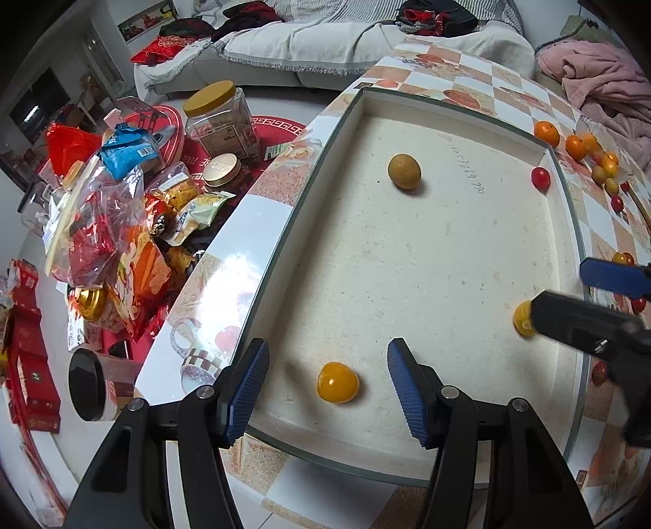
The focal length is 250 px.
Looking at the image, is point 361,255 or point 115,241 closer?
point 361,255

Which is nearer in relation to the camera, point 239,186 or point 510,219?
point 510,219

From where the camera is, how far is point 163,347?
15.4cm

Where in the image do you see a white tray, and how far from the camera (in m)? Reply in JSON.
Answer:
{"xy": [285, 228], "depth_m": 0.137}

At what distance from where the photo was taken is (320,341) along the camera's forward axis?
144 millimetres

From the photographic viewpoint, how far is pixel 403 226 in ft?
0.544

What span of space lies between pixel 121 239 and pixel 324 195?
14.08 inches

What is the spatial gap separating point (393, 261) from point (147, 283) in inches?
12.14

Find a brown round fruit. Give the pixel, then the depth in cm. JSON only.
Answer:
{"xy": [404, 171], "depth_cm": 16.0}

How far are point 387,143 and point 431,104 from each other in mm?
68

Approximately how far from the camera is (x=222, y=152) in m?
0.417

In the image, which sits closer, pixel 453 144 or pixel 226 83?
pixel 453 144

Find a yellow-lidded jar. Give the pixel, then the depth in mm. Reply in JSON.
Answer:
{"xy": [219, 118], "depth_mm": 350}

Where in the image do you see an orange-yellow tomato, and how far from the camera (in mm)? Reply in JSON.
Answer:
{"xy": [337, 383], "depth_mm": 119}

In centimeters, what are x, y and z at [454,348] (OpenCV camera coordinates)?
(7.6, 4.2, 13.3)

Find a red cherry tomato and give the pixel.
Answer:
(540, 178)

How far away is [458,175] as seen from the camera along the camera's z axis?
0.590 feet

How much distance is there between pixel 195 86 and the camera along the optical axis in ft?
4.084

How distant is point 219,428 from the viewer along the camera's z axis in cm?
6.3

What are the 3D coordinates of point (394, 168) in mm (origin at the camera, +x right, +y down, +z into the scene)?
(47, -78, 162)

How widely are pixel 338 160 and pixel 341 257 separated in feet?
0.281

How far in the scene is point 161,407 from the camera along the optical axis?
2.63 inches
